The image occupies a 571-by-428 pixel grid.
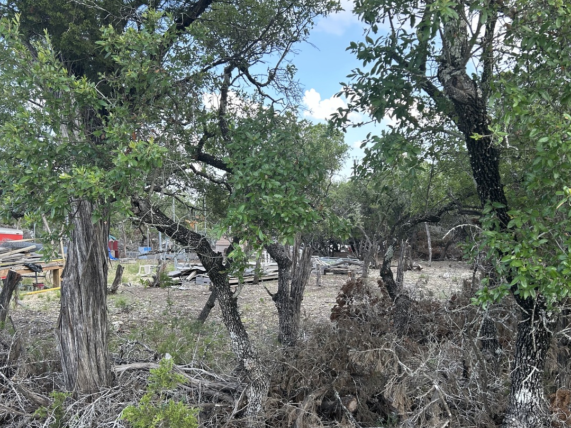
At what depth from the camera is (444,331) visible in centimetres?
596

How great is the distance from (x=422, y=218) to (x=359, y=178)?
251cm

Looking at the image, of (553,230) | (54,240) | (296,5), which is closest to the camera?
(553,230)

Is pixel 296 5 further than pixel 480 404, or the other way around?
pixel 296 5

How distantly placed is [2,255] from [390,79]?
14.7m

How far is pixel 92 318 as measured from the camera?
4495 mm

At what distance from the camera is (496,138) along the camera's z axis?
10.4 feet

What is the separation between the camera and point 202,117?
4.98 meters

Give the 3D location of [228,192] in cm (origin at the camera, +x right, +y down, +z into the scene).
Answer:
(-82, -30, 594)

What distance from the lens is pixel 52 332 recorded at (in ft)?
19.2

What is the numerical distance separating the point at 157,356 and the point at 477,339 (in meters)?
3.78

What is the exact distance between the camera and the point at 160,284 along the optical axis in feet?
48.0

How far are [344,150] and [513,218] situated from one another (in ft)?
34.7

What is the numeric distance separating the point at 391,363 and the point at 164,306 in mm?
8095

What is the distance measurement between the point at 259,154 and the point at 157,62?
50.4 inches

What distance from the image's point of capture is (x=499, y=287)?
2937mm

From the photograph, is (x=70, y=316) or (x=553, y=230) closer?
(x=553, y=230)

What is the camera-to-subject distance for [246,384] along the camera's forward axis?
4353 millimetres

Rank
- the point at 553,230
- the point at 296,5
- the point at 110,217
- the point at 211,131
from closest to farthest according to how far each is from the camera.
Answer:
the point at 553,230, the point at 110,217, the point at 211,131, the point at 296,5

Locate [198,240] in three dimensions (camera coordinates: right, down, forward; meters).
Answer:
(-0.94, 0.30, 4.47)

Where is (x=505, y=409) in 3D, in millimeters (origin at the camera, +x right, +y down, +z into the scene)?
(2218, 1979, 3994)

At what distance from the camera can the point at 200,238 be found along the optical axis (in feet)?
14.9

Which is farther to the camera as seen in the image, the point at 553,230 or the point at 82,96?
the point at 82,96
